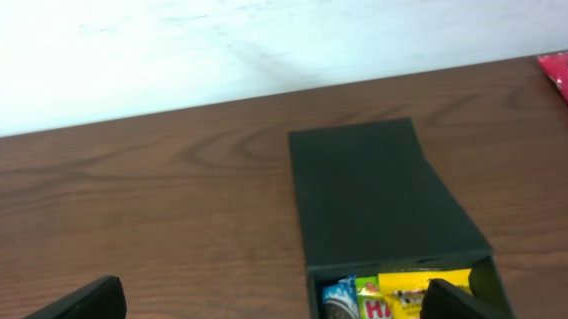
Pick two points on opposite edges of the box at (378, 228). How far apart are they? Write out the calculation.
Actual span ≈ 20.1 cm
Opposite edges: (303, 246), (462, 209)
Apparent span = sqrt((462 - 303)^2 + (246 - 209)^2) = 163 px
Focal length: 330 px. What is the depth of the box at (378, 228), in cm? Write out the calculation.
Depth = focal length * actual span / apparent span = 330 * 20.1 / 163 = 40.7 cm
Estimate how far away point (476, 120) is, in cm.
51.6
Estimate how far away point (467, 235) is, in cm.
36.1
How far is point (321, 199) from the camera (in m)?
0.440
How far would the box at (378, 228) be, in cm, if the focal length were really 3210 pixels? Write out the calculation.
Depth = focal length * actual span / apparent span = 3210 * 20.1 / 163 = 395.8 cm
